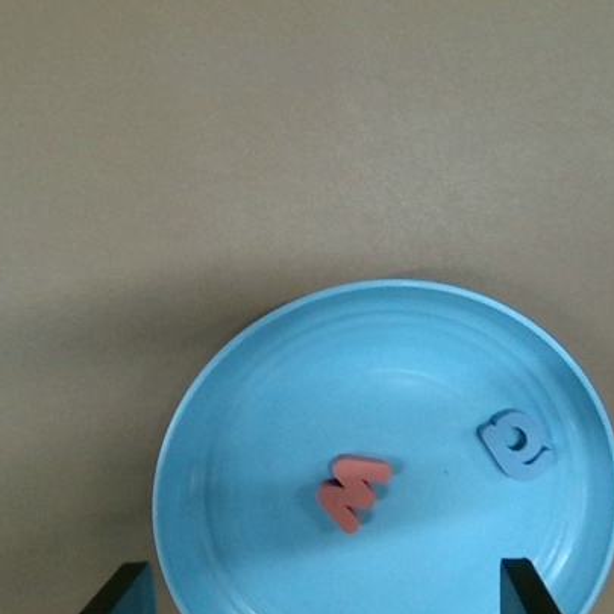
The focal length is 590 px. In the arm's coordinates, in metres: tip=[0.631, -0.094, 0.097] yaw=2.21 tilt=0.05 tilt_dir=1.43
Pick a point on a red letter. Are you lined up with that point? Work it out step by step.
Red letter: at (357, 493)
Where the gripper would land: (331, 456)
Gap right in the picture ≈ 0.011 m
Gap up in the picture ≈ -0.014 m
Picture right, in the arm's axes = (cos(yaw), sin(yaw)) = (cos(2.21), sin(2.21)) = (-0.597, 0.803)
Picture up, in the arm's axes = (-sin(yaw), cos(yaw)) = (-0.803, -0.597)
Move = gap right × picture right + gap up × picture up = 0.011 × (-0.597, 0.803) + (-0.014) × (-0.803, -0.597) = (0.005, 0.017) m
Target = tip + move = (0.631, -0.094) + (0.005, 0.017) = (0.636, -0.077) m
Length of the move = √(0.005² + 0.017²) = 0.018 m
Lined up (within 0.02 m)? 0.018 < 0.02, so yes
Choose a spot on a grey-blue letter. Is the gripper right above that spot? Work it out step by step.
Grey-blue letter: at (516, 447)
Where the gripper would land: (331, 456)
Gap right in the picture ≈ 0.081 m
Gap up in the picture ≈ 0.003 m
Picture right, in the arm's axes = (cos(yaw), sin(yaw)) = (cos(2.21), sin(2.21)) = (-0.597, 0.803)
Picture up, in the arm's axes = (-sin(yaw), cos(yaw)) = (-0.803, -0.597)
Move = gap right × picture right + gap up × picture up = 0.081 × (-0.597, 0.803) + 0.003 × (-0.803, -0.597) = (-0.051, 0.063) m
Target = tip + move = (0.631, -0.094) + (-0.051, 0.063) = (0.580, -0.031) m
Length of the move = √((-0.051)² + 0.063²) = 0.081 m
Lined up (within 0.02 m)? 0.081 ≥ 0.02, so no
